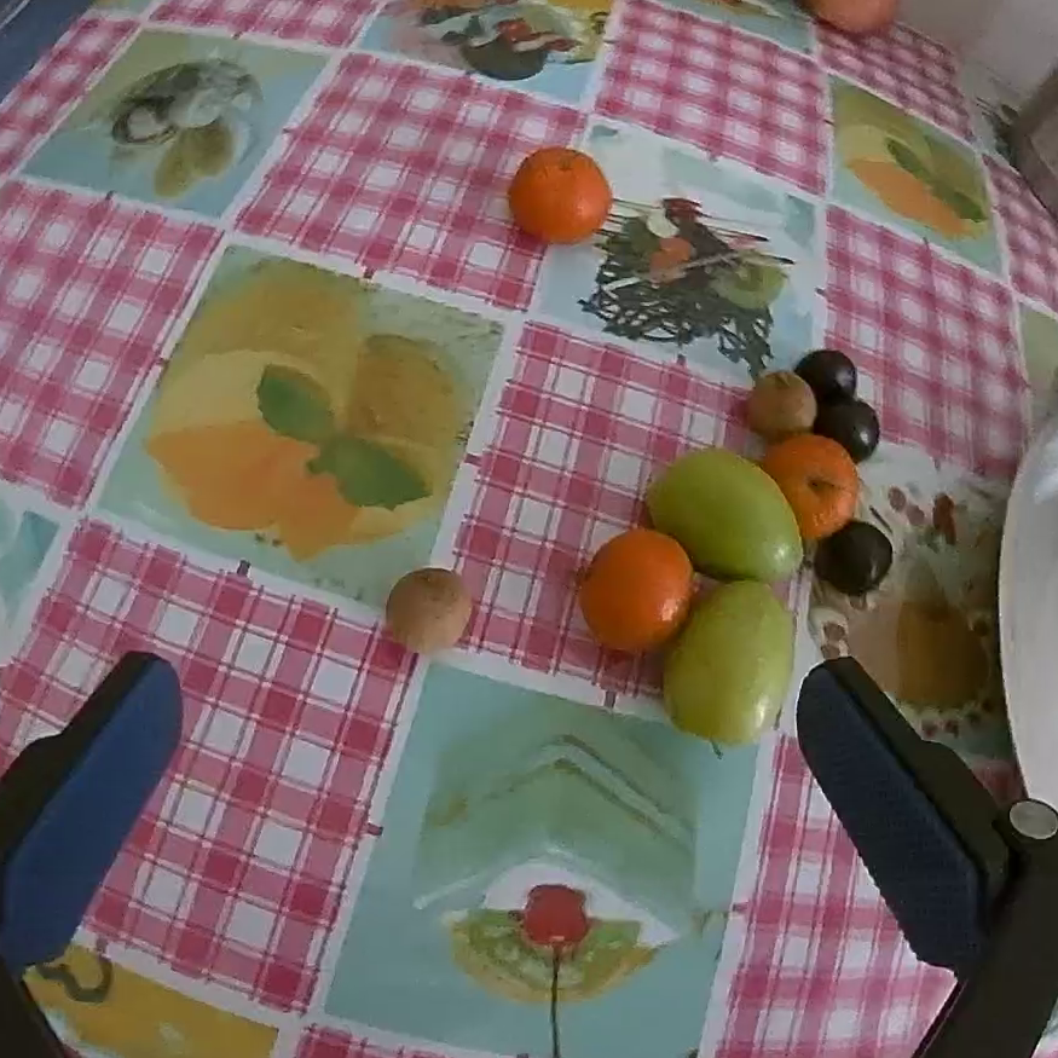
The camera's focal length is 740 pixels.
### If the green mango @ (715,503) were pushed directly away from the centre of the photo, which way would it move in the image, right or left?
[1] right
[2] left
1

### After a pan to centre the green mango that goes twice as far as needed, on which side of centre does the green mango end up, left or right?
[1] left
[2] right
1

